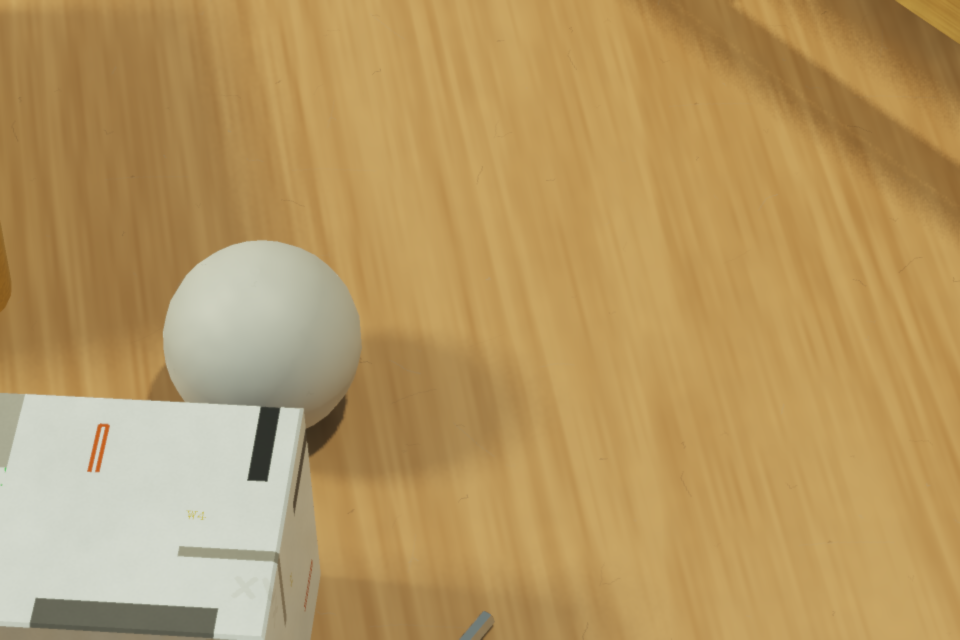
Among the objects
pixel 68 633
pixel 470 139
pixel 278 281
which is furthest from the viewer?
pixel 470 139

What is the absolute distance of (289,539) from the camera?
0.728 meters

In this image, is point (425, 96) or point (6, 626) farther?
point (425, 96)

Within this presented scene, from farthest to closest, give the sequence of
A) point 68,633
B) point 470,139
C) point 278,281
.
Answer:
point 470,139 → point 278,281 → point 68,633

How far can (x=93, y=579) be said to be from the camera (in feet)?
2.317

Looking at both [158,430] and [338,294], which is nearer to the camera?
[158,430]

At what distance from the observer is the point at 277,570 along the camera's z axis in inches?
27.95

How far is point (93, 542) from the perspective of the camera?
0.714 metres

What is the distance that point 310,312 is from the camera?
79.0 cm

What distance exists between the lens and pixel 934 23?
2.991 feet

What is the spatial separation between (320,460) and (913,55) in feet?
0.772

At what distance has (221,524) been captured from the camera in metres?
0.717

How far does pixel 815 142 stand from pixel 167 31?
204 millimetres

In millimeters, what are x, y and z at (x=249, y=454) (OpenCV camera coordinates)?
(-56, 33, 731)

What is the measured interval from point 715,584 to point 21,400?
186 mm

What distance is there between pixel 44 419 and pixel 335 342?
9.0 centimetres

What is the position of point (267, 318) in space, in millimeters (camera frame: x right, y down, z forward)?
(-55, 0, 786)

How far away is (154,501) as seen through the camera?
0.722m

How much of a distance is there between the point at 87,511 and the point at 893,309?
9.90 inches

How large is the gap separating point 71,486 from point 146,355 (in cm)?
12.3

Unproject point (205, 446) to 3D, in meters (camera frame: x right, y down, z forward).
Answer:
(-0.067, 0.031, 0.733)

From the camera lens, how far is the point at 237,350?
2.578ft
